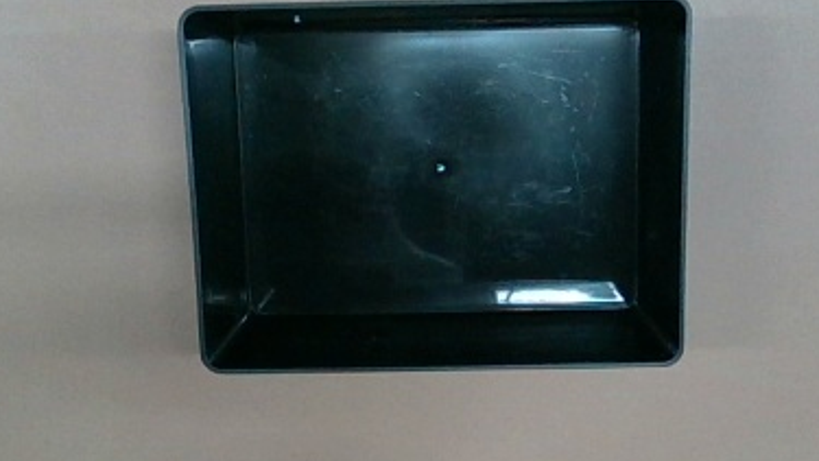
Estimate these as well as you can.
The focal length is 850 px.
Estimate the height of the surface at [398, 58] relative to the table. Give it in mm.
approximately 0 millimetres
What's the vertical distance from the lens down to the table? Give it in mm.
approximately 639 millimetres
